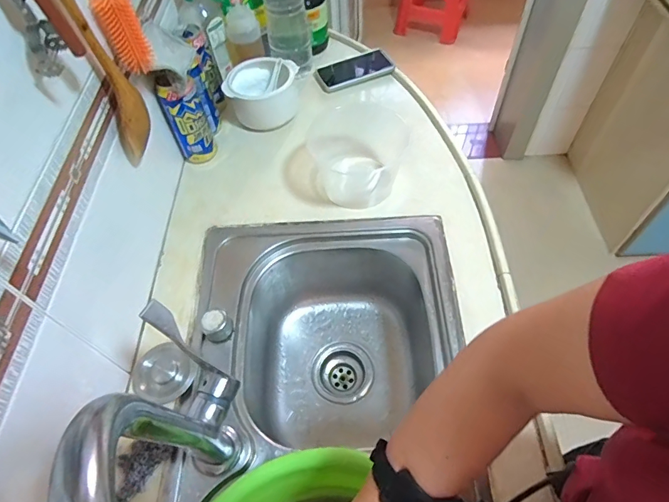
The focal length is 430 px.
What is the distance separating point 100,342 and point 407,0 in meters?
2.202

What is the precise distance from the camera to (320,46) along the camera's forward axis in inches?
37.74

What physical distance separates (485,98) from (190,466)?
1.994 metres

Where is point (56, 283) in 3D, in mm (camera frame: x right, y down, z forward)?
(-295, 34, 454)

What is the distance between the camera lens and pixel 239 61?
86.2cm

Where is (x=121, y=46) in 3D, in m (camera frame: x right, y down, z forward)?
(-0.282, -0.271, 0.569)

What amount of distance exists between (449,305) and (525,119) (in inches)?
52.08

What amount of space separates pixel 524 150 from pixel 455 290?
1331 millimetres

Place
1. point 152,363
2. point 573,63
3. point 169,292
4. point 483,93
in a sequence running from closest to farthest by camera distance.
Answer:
point 152,363 < point 169,292 < point 573,63 < point 483,93

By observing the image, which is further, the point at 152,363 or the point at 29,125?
the point at 152,363

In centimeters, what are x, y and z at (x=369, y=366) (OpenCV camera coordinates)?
(6.4, 20.8, 77.6)

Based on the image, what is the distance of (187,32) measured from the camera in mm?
761

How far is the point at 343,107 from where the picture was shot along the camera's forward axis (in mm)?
866

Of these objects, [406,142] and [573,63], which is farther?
[573,63]

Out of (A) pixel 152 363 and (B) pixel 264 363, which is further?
(B) pixel 264 363

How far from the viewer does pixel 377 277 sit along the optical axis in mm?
772

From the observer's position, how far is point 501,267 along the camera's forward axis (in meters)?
0.656

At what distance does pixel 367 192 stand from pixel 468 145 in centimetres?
134.0

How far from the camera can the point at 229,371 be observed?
60.7 centimetres

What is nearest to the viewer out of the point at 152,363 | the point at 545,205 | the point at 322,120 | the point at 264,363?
the point at 152,363

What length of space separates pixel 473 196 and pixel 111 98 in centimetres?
57.4

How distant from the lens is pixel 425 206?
0.738m

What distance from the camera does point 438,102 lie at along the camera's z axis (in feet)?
6.690
